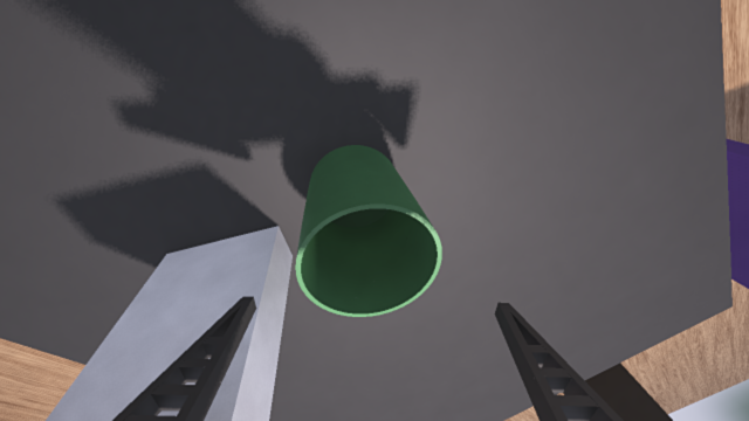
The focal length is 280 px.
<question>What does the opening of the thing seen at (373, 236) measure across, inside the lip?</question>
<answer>74 millimeters.</answer>
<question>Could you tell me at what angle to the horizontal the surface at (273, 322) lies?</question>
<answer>90 degrees.</answer>
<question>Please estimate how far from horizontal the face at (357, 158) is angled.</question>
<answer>88 degrees.</answer>
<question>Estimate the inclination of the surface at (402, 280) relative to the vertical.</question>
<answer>1 degree.</answer>
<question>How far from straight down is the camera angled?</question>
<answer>32 degrees.</answer>
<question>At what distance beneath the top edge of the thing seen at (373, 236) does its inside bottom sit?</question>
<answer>90 millimeters.</answer>
